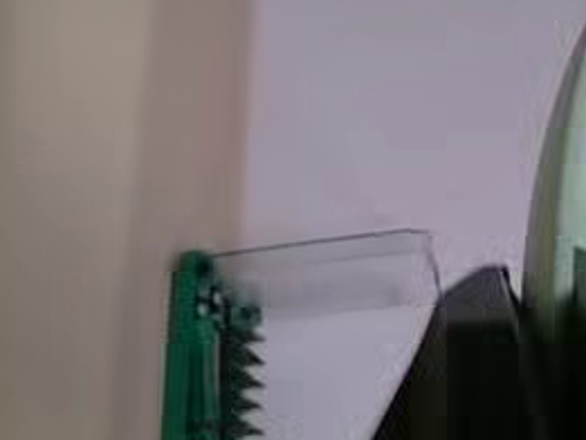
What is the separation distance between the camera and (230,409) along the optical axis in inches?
22.50

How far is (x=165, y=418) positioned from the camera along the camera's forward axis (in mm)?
529

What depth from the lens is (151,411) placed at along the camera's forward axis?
0.52m

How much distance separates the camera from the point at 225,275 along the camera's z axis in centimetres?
58.7

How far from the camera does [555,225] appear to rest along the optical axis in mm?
85

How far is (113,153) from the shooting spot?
1.590ft

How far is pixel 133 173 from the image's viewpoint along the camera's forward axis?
0.51 meters

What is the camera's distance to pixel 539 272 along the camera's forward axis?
8.4 cm

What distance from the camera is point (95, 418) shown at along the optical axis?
438 millimetres
